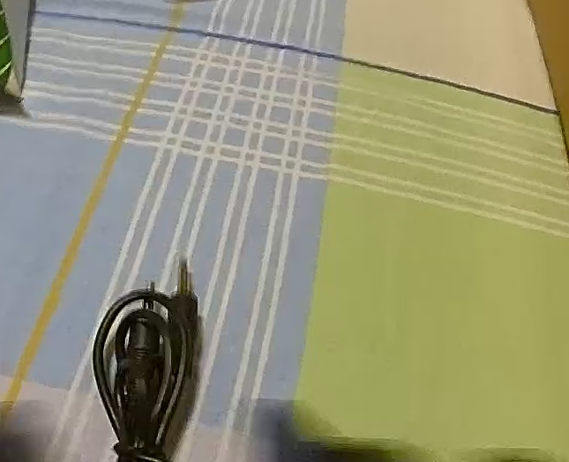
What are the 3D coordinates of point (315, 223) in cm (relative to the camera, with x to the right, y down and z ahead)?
(1.0, -0.3, 22.3)

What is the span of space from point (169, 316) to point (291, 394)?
4.1 cm

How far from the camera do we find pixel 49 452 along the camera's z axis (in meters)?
0.158

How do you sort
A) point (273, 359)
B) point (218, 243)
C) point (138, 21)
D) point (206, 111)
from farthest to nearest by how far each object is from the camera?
1. point (138, 21)
2. point (206, 111)
3. point (218, 243)
4. point (273, 359)

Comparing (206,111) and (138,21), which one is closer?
(206,111)

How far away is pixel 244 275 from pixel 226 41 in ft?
0.403

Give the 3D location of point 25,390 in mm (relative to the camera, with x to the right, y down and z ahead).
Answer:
(-70, 44, 168)

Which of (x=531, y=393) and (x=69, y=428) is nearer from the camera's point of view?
(x=69, y=428)

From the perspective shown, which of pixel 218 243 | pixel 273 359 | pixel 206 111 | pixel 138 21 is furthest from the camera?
pixel 138 21

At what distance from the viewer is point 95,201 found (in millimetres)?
214

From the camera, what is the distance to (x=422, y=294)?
0.212m

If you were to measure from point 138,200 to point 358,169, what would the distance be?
0.081 meters

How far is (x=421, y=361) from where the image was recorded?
0.642ft

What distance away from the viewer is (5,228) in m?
0.200

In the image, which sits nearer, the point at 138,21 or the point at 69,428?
the point at 69,428

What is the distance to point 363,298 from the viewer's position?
0.207 m

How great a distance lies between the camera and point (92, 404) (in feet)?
0.554

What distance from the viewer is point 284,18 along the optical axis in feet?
0.974

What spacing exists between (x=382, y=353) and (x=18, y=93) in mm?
168

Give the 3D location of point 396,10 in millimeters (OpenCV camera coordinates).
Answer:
(60, -110, 318)

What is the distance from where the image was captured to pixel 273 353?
7.44 inches

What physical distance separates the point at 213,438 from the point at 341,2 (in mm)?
227

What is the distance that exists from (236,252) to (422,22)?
0.175m
